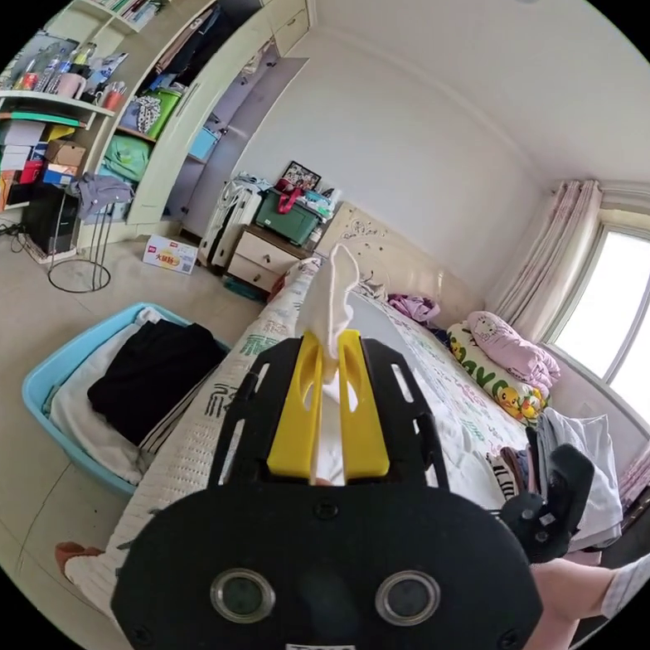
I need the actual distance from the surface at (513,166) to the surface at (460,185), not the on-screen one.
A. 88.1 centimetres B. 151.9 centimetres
A

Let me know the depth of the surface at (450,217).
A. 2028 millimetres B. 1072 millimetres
A

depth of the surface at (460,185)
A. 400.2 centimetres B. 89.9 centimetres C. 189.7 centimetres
C

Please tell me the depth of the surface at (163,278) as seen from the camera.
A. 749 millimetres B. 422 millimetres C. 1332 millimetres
C

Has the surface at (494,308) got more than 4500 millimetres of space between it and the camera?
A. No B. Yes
A

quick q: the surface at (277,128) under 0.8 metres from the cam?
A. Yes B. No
B

